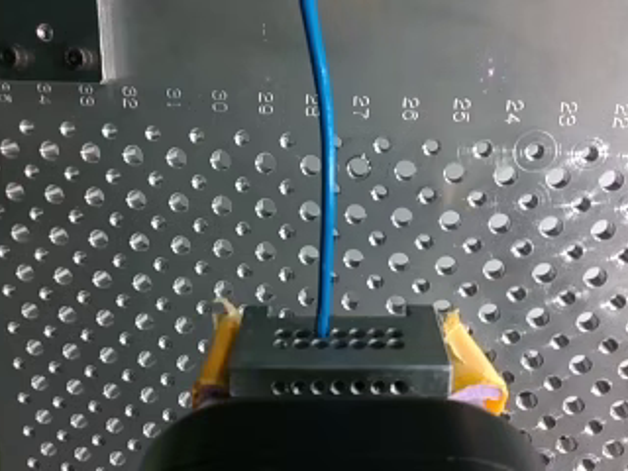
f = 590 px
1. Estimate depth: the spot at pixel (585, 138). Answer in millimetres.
about 229 mm
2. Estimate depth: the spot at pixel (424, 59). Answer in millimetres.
about 232 mm
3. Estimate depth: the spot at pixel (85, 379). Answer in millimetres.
about 302 mm
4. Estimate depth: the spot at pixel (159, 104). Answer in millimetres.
about 257 mm
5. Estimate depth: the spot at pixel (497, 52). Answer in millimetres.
about 227 mm
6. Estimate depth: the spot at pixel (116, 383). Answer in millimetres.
about 299 mm
